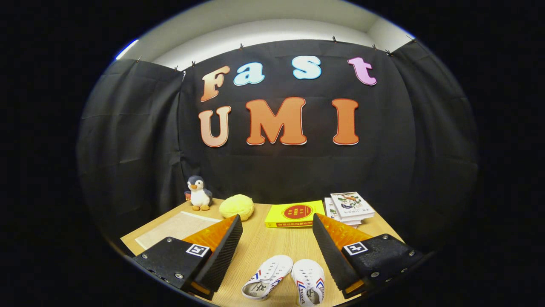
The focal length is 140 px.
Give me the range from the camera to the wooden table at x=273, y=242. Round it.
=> It's 0.42 metres away.
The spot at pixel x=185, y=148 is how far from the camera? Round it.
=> I'd say 0.96 metres.
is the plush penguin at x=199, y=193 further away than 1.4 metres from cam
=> no
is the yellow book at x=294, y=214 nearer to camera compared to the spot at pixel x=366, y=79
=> yes
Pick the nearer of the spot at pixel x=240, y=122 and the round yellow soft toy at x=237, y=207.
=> The round yellow soft toy at x=237, y=207 is nearer.
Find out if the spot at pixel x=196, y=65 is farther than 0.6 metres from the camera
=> yes
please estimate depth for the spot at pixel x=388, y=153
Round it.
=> About 0.66 metres from the camera.
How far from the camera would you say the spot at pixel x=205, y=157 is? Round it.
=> It's 0.94 metres away.
